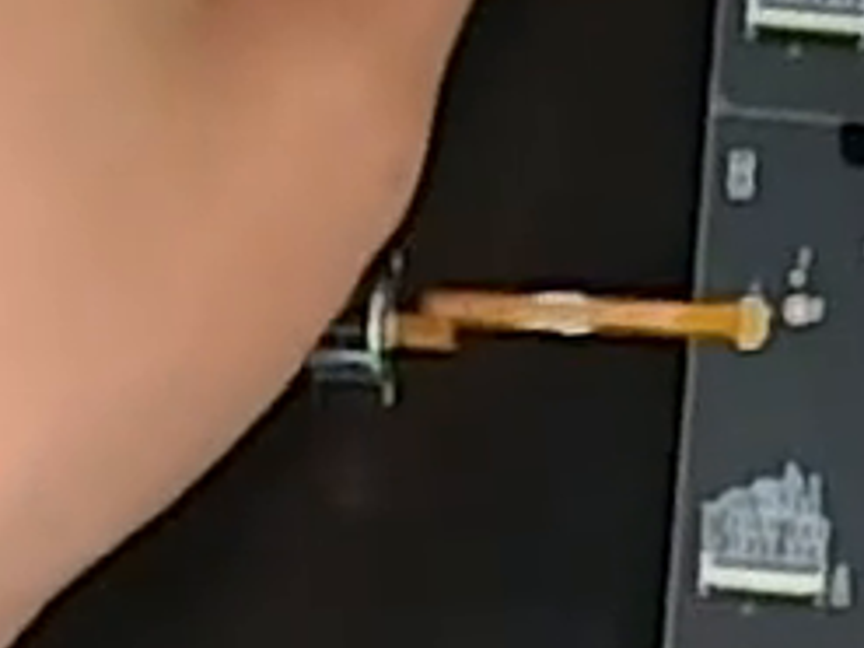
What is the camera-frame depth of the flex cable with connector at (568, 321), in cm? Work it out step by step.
Opposite edges: (331, 330), (763, 347)
True size across the view ≈ 4.3 cm
Size in the image = √((763 - 331)² + (347 - 330)²) = 432 px
Focal length ≈ 2460 px
Depth = focal length · true size / size in the image = 2460 · 4.3 / 432 = 24.5 cm
